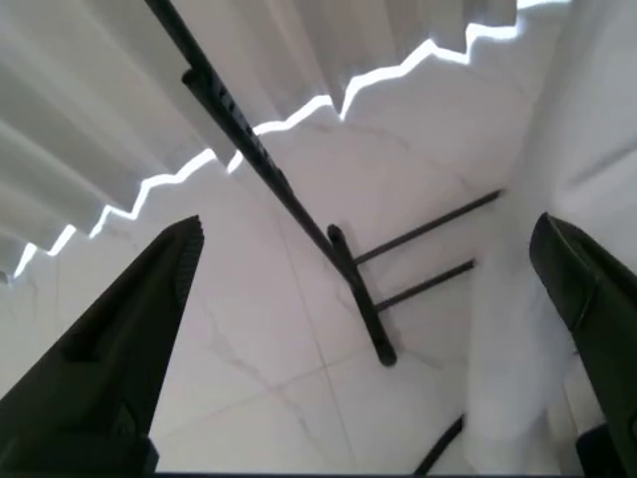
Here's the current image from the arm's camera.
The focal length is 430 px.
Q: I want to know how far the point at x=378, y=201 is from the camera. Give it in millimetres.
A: Its depth is about 1216 mm.
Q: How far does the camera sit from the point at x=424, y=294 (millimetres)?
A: Close to 1056 mm.
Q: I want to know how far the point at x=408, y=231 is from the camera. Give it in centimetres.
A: Roughly 114.9 cm from the viewpoint.
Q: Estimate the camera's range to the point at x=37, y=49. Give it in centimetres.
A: Its depth is about 101.4 cm.
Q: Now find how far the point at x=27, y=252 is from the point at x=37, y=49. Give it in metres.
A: ~0.777 m
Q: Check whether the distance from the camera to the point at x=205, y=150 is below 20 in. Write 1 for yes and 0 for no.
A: 0
